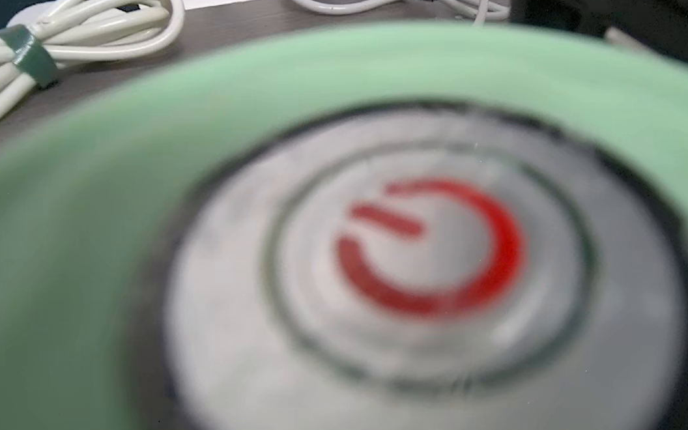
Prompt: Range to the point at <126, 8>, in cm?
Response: 31.2 cm.

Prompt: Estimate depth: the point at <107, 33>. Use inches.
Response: 11.7 in.

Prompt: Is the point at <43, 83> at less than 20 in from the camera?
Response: Yes.

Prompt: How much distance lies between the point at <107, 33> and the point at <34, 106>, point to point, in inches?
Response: 2.3 in.

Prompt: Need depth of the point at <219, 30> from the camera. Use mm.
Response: 352 mm.

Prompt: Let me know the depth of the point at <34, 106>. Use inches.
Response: 10.8 in.

